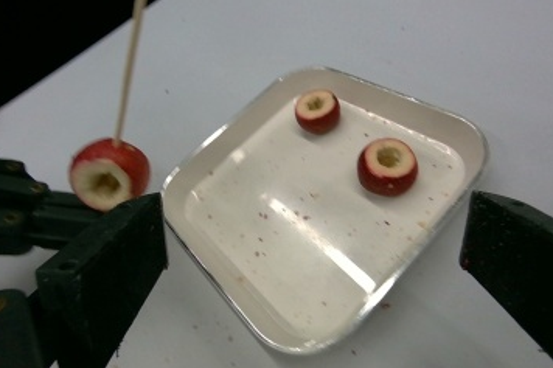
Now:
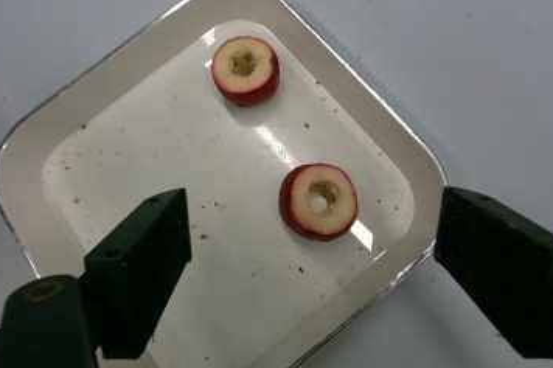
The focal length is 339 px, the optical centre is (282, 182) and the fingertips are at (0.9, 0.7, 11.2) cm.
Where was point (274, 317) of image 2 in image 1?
[373, 261]
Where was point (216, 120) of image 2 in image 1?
[302, 147]
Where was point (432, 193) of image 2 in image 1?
[472, 144]
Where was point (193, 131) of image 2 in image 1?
[287, 157]
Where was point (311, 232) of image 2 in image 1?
[386, 178]
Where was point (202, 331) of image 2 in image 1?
[316, 284]
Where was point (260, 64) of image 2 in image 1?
[326, 102]
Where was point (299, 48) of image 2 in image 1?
[349, 94]
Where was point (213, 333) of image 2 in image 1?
[325, 283]
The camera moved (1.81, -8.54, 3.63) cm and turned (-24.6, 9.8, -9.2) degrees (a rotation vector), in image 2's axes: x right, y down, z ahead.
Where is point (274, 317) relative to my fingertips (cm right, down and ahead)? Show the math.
In image 1: (373, 261)
Lens distortion: small
Corrected for the turn = (373, 261) rotated by (24.6, -9.8, 9.2) degrees = (310, 122)
Disparity in y = 122 - 317 = -195 px
Pixels from centre = 122 - 182 = -60 px
Depth = (focal length * move down - pixels from centre * move ahead) / disparity = (339 * (-8.54) - (-60) * 3.63) / (-195) = (-2895.06 - (-217.8)) / (-195) = -2677.26 / (-195) = 13.7 cm
Right of the camera = (x - centre x) * depth / focal length = (274 - 282) * 13.7 / 339 = -0.3 cm
Down from the camera = (y - centre y) * depth / focal length = (317 - 182) * 13.7 / 339 = 5.5 cm
Offset = (right, down, depth) - fingertips = (-0.3, 5.5, 13.7) - (0.9, 0.7, 11.2) = (-1.2, 4.8, 2.5) cm
If I closed now, would that point be between the fingertips? no
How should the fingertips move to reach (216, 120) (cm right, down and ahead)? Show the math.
In image 1: (302, 147)
Lens distortion: small
Corrected for the turn = (302, 147) rotated by (24.6, -9.8, 9.2) degrees = (261, -18)
Disparity in y = -18 - 120 = -138 px
Pixels from centre = -18 - 182 = -200 px
Depth = (focal length * move down - pixels from centre * move ahead) / disparity = (339 * (-8.54) - (-200) * 3.63) / (-138) = (-2895.06 - (-726)) / (-138) = -2169.06 / (-138) = 15.7 cm
Right of the camera = (x - centre x) * depth / focal length = (216 - 282) * 15.7 / 339 = -3.1 cm
Down from the camera = (y - centre y) * depth / focal length = (120 - 182) * 15.7 / 339 = -2.9 cm
Offset = (right, down, depth) - fingertips = (-3.1, -2.9, 15.7) - (0.9, 0.7, 11.2) = (-4.0, -3.6, 4.5) cm
If I closed now, would that point be between the fingertips? no
